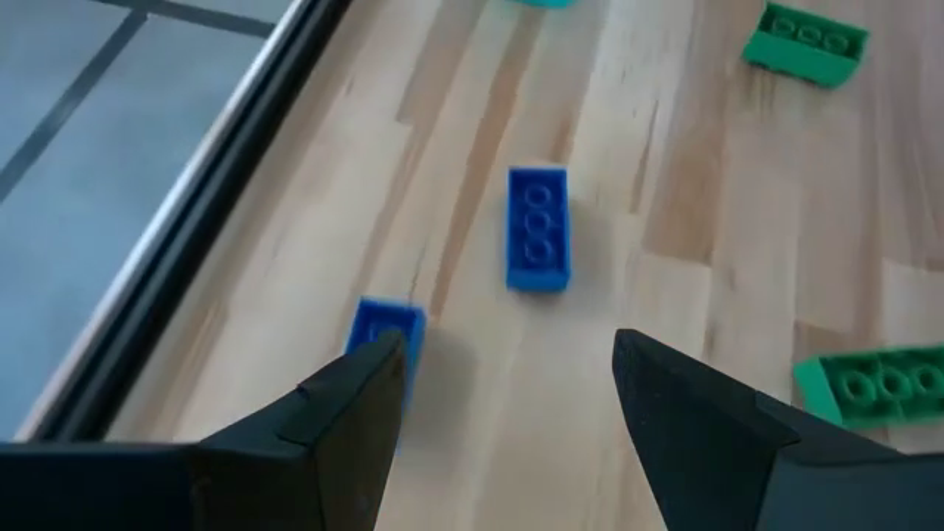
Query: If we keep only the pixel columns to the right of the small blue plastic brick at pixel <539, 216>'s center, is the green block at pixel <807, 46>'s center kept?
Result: yes
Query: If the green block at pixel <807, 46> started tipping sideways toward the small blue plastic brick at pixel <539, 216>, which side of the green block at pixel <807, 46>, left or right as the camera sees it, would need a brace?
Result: left
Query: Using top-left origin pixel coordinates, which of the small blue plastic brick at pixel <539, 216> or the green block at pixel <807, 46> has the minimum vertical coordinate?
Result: the green block
